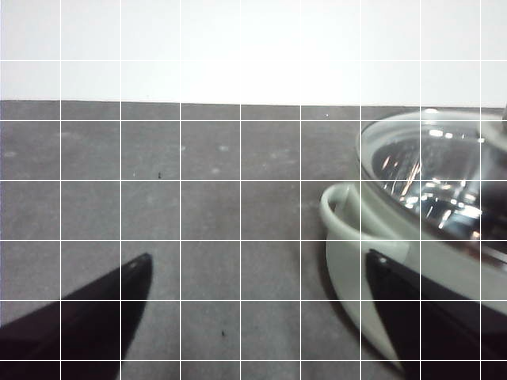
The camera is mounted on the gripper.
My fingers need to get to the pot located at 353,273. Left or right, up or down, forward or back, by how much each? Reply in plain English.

Estimate: 73 millimeters to the right, 86 millimeters down and 123 millimeters forward.

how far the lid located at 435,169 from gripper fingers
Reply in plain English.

That's about 308 millimeters.

